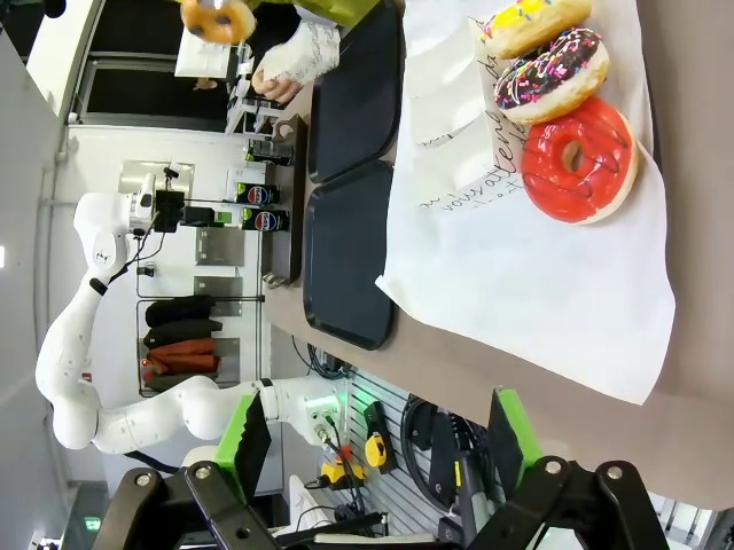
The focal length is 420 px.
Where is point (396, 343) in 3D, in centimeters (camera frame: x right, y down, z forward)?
(3.7, 7.7, 53.1)

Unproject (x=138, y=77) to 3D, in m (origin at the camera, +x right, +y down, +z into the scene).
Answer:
(-2.099, -1.883, 3.061)

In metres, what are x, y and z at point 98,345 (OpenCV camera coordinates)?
(-2.391, 0.552, 3.116)

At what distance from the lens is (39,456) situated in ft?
7.795

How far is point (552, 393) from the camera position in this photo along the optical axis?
0.313m

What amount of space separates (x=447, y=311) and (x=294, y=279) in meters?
0.556

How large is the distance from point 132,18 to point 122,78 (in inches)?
25.60

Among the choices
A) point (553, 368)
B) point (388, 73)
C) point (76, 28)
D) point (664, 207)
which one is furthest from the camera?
point (76, 28)

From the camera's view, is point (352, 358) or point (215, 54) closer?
point (352, 358)

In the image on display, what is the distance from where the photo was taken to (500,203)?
13.88 inches

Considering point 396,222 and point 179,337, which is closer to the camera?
point 396,222

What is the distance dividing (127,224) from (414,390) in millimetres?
643

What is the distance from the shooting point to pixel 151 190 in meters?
0.741

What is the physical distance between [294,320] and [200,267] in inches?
114.32

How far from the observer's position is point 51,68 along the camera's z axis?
2419mm

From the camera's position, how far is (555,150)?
0.852 ft

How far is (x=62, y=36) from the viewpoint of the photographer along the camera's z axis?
2.403 meters

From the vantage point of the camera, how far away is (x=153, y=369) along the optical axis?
3210 millimetres

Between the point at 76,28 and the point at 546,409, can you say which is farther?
the point at 76,28

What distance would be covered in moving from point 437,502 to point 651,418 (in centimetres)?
53.0

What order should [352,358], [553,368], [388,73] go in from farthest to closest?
1. [352,358]
2. [388,73]
3. [553,368]

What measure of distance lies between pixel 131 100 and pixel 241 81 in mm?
1321

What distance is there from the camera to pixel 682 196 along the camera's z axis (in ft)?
0.696
